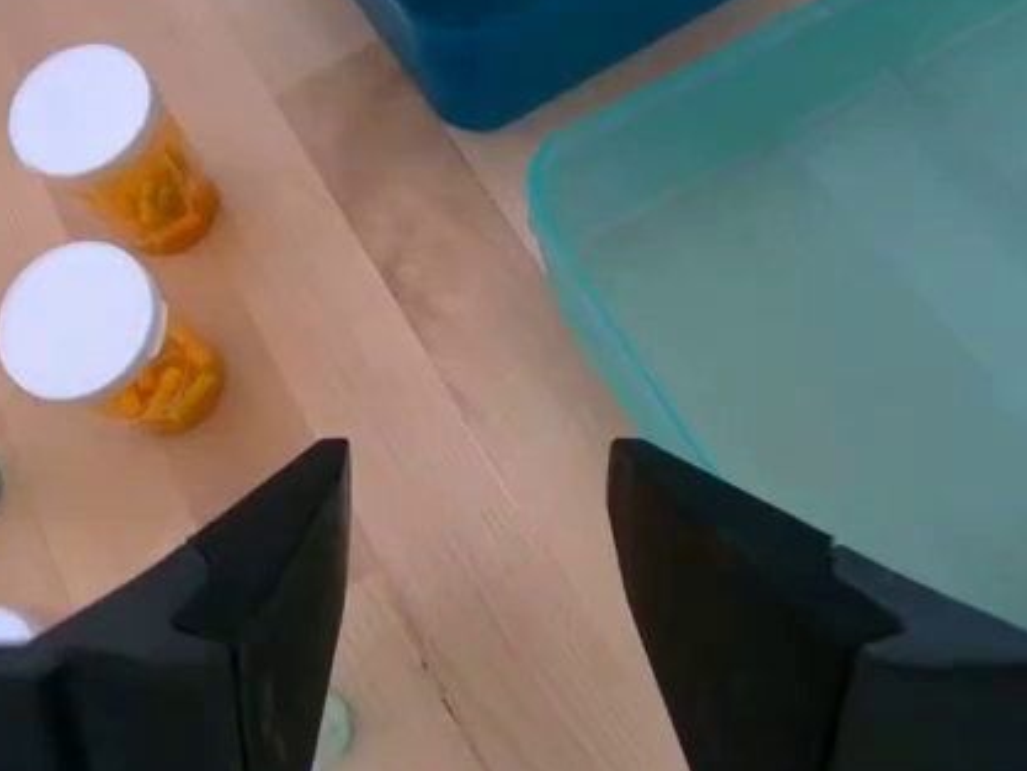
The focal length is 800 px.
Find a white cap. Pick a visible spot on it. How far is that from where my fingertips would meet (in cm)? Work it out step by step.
Where the fingertips would meet: at (478, 475), depth ≈ 10.9 cm
White cap: at (82, 321), depth ≈ 20.3 cm
Ahead = object depth - fingertip depth = 20.3 - 10.9 = 9.4 cm
Right of the fingertips ≈ -9.2 cm
Down from the fingertips ≈ -2.3 cm
Distance = sqrt(ahead^2 + right^2 + down^2) = sqrt(9.4^2 + (-9.2)^2 + (-2.3)^2) = 13.4 cm
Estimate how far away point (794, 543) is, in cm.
7.3
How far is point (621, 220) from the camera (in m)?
0.26
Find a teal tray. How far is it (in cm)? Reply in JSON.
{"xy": [863, 225], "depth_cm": 25.1}
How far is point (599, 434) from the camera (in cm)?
24.2
